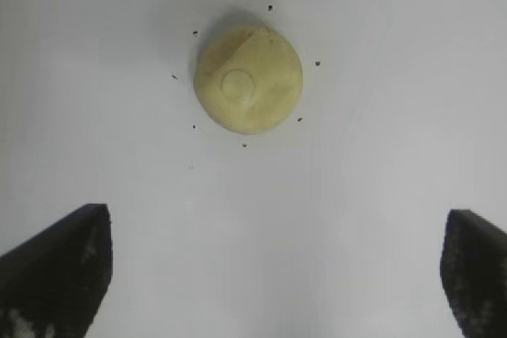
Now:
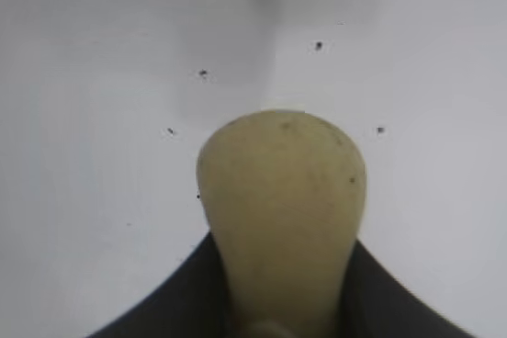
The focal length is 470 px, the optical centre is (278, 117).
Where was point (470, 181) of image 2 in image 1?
[384, 100]
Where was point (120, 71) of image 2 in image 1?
[140, 38]
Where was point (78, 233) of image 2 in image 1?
[111, 164]
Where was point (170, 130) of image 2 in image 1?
[175, 77]
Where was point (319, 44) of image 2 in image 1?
[269, 9]
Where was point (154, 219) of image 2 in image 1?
[166, 148]
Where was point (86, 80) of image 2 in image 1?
[118, 46]
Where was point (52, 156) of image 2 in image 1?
[94, 104]
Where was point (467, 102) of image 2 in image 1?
[373, 42]
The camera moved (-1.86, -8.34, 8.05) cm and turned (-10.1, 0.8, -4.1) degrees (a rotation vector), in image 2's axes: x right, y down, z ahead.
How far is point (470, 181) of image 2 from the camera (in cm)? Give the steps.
In image 1: (384, 100)
Lens distortion: small
Without the rotation = (384, 100) rotated by (10.1, -0.8, 4.1) degrees = (383, 24)
Parallax in y = 24 − 181 = -157 px
Pixels from centre = 24 − 117 = -93 px
Depth = (focal length × move down − pixels from centre × move ahead) / parallax = (470 × (-8.34) − (-93) × 8.05) / (-157) = (-3919.8 − (-748.65)) / (-157) = -3171.15 / (-157) = 20.2 cm
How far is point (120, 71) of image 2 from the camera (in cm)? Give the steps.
In image 1: (140, 38)
Lens distortion: small
Without the rotation = (140, 38) rotated by (10.1, -0.8, 4.1) degrees = (135, -62)
Parallax in y = -62 − 71 = -133 px
Pixels from centre = -62 − 117 = -179 px
Depth = (focal length × move down − pixels from centre × move ahead) / parallax = (470 × (-8.34) − (-179) × 8.05) / (-133) = (-3919.8 − (-1440.95)) / (-133) = -2478.85 / (-133) = 18.6 cm
